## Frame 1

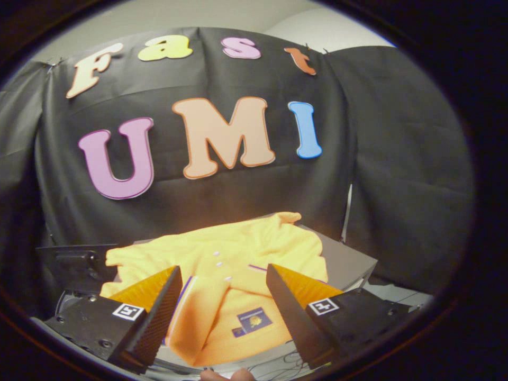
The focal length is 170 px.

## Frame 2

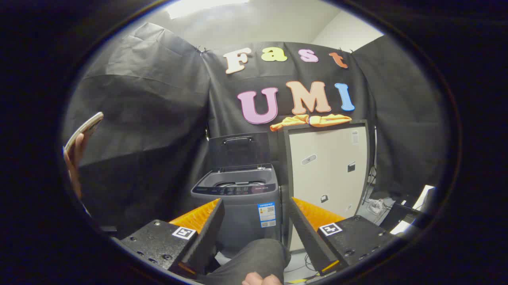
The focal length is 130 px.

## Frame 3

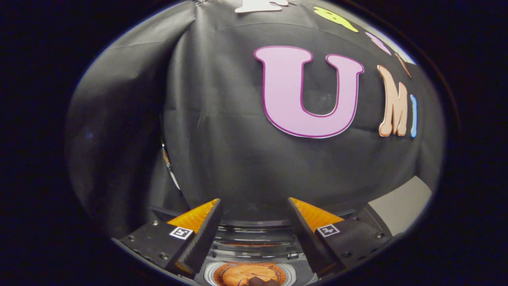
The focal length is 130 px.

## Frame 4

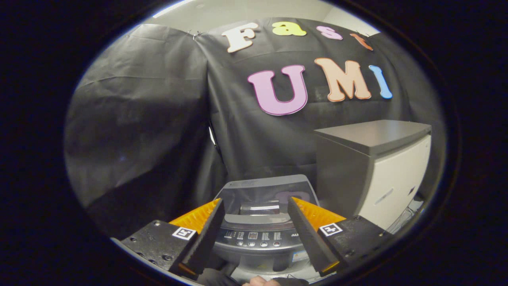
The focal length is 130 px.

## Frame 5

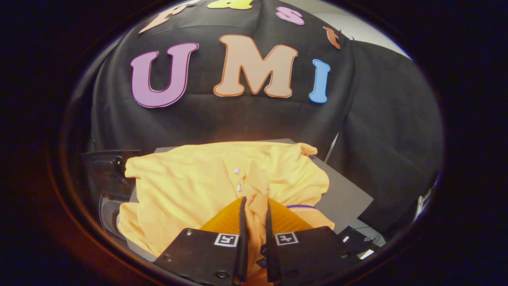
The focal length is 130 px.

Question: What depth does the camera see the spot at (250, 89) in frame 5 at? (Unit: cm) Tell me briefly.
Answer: The spot at (250, 89) in frame 5 sits about 45.8 centimeters away.

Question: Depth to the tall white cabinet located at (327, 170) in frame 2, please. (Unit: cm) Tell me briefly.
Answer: 38.9 centimeters, roughly.

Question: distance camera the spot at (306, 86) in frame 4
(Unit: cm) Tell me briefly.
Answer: The spot at (306, 86) in frame 4 sits about 44.3 centimeters away.

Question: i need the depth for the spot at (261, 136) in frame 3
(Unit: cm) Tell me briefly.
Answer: Around 33.9 centimeters.

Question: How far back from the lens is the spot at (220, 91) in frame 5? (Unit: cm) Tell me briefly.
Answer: I'd say 42.6 centimeters.

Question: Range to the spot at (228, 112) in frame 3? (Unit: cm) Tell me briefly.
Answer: That's 31.9 centimeters.

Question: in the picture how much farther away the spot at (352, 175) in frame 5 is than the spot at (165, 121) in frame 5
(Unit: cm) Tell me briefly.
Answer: Looks like 37.6 centimeters.

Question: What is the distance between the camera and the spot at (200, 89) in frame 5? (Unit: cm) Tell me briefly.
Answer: The spot at (200, 89) in frame 5 sits about 39.7 centimeters away.

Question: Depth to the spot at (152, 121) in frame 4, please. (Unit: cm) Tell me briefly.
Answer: 33.6 centimeters, roughly.

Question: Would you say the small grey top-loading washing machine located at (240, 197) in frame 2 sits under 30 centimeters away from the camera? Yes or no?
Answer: no

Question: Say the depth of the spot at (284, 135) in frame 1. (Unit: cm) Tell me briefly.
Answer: Its depth is about 66.3 centimeters.

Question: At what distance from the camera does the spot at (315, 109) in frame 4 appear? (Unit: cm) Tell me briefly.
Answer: 46.6 centimeters, roughly.

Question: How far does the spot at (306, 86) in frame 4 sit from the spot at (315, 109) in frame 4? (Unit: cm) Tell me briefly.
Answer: Around 11.2 centimeters, point to point.

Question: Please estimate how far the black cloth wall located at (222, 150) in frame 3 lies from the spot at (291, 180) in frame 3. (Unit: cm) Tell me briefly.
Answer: roughly 22.8 centimeters

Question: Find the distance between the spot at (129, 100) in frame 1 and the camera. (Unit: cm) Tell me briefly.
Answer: 40.5 centimeters or so.

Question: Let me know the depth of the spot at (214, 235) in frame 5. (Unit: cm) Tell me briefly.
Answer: Roughly 5.7 centimeters.

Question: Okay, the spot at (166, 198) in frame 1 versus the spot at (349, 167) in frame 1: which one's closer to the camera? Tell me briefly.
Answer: The spot at (166, 198) in frame 1 is closest.

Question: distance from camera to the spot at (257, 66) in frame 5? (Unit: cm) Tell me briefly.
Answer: About 40.7 centimeters.

